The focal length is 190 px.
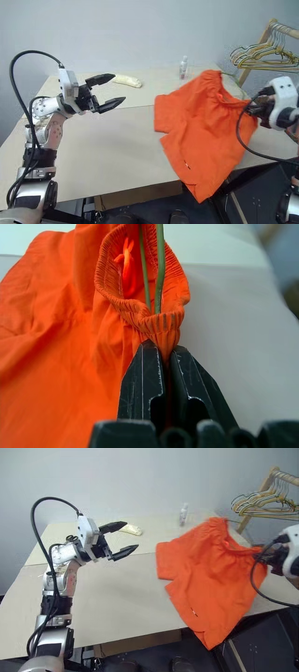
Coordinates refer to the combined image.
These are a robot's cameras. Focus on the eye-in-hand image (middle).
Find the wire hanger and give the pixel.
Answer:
(160, 266)

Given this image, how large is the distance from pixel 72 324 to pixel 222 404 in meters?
0.236

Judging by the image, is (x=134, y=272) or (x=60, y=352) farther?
(x=60, y=352)

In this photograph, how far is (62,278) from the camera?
0.297m

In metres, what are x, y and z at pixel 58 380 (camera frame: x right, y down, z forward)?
(-0.107, 0.055, 0.220)

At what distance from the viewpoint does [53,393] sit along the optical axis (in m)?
0.213

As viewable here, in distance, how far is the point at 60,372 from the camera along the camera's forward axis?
0.225m

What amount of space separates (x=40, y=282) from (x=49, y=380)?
0.545 feet

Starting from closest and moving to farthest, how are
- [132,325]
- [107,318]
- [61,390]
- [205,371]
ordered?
[205,371], [132,325], [107,318], [61,390]

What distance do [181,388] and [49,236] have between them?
1.338ft

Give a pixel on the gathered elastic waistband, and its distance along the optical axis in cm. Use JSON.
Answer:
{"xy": [154, 319], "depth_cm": 8.0}

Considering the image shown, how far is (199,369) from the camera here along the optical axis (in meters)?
0.070

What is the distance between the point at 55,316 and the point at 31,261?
145 mm

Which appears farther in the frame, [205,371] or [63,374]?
[63,374]

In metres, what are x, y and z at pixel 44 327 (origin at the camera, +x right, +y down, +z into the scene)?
(-0.137, -0.010, 0.245)

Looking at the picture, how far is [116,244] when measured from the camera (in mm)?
146

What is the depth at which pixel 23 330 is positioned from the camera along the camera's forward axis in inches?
9.60

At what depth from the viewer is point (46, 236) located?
35.4cm

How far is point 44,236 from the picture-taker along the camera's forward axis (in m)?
0.355
